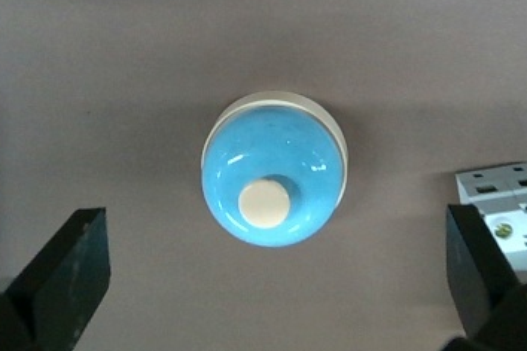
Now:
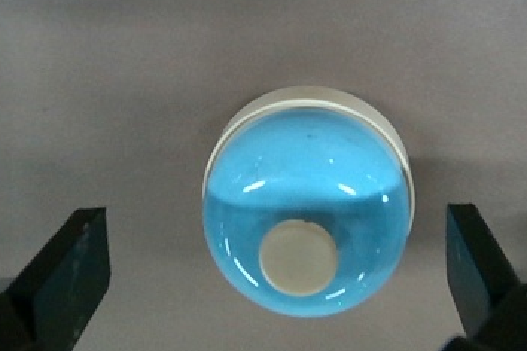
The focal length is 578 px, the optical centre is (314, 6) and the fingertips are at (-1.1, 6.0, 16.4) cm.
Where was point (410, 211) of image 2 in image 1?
[343, 175]
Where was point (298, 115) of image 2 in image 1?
[264, 111]
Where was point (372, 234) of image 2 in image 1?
[316, 189]
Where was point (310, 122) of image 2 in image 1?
[272, 116]
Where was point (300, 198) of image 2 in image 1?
[266, 166]
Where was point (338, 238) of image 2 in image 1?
[291, 191]
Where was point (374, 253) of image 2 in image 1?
[318, 202]
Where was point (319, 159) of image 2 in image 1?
[279, 140]
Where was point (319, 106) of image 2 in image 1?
[278, 104]
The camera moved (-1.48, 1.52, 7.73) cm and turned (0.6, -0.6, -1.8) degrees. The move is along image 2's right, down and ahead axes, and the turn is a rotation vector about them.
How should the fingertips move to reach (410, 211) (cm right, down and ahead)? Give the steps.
Same point in image 1: (343, 175)
Lens distortion: small
With the camera's turn undone = (343, 175) rotated by (-0.6, 0.6, 1.8) degrees = (344, 183)
Shift in x = 344 - 410 = -66 px
Pixels from centre = 344 - 314 = 30 px
Depth = (focal length * move right - pixels from centre * move ahead) / shift = (578 * (-1.48) - 30 * 7.73) / (-66) = (-855.44 - 231.9) / (-66) = -1087.34 / (-66) = 16.5 cm
Right of the camera = (x - centre x) * depth / focal length = (410 - 314) * 16.5 / 578 = 2.7 cm
Down from the camera = (y - centre y) * depth / focal length = (211 - 6) * 16.5 / 578 = 5.9 cm
Offset = (right, down, depth) - fingertips = (2.7, 5.9, 16.5) - (-1.1, 6.0, 16.4) = (3.8, -0.1, 0.1) cm
Between the fingers? maybe
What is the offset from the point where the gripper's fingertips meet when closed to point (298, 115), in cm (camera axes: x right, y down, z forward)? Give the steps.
Same point in image 1: (264, 111)
Lens distortion: small
With the camera's turn undone = (264, 111) rotated by (-0.6, 0.6, 1.8) degrees = (267, 116)
Shift in x = 267 - 298 = -31 px
Pixels from centre = 267 - 314 = -47 px
Depth = (focal length * move right - pixels from centre * move ahead) / shift = (578 * (-1.48) - (-47) * 7.73) / (-31) = (-855.44 - (-363.31)) / (-31) = -492.13 / (-31) = 15.9 cm
Right of the camera = (x - centre x) * depth / focal length = (298 - 314) * 15.9 / 578 = -0.4 cm
Down from the camera = (y - centre y) * depth / focal length = (115 - 6) * 15.9 / 578 = 3.0 cm
Offset = (right, down, depth) - fingertips = (-0.4, 3.0, 15.9) - (-1.1, 6.0, 16.4) = (0.7, -3.0, -0.5) cm
Between the fingers? no
